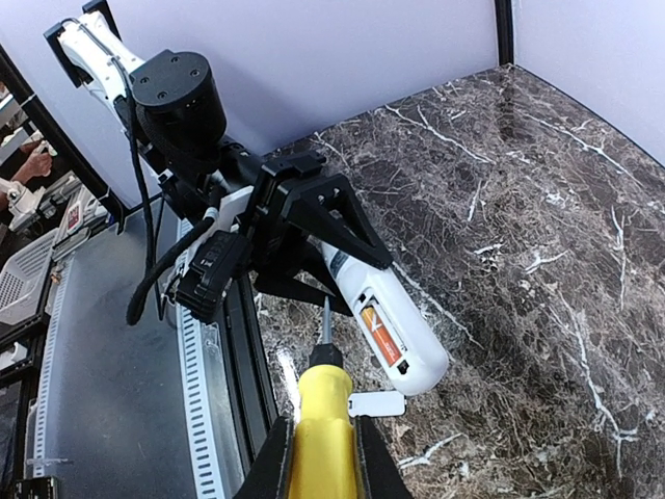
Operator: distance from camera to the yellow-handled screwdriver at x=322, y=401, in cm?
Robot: 10.1 centimetres.
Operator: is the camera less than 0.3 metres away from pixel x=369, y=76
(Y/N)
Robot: N
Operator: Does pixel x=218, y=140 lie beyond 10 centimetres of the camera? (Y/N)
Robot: Y
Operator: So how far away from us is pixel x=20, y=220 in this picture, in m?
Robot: About 0.950 metres.
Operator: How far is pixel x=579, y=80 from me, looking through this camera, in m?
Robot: 0.538 metres, roughly.
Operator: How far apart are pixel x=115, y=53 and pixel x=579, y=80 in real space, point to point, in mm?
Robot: That's roughly 793 millimetres.
